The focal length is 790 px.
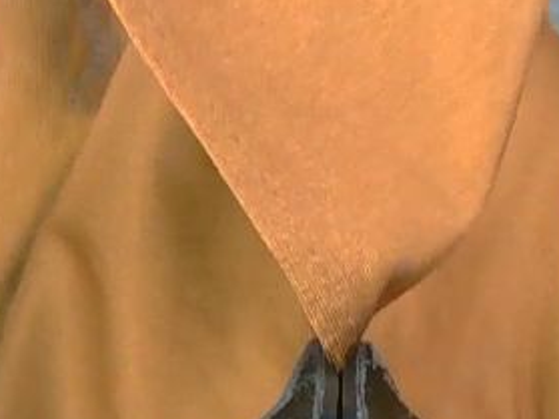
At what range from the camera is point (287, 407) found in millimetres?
108

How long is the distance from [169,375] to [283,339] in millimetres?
31

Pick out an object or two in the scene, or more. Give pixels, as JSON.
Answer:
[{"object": "napkin", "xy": [295, 67]}]

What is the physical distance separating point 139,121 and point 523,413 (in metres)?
0.130

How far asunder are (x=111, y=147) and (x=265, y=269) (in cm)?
5.3

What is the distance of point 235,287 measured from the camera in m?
0.212

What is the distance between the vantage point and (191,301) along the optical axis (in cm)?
21.1

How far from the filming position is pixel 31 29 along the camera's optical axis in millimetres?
211

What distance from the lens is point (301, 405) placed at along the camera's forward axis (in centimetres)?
10.8

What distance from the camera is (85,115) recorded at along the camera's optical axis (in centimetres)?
21.7

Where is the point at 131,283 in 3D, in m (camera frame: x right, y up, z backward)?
(-0.039, -0.020, -0.211)

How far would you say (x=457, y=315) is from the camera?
0.204 meters

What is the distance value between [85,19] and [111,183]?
0.145ft

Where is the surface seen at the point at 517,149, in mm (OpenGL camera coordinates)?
(65, 16, -209)

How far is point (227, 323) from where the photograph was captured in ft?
0.691
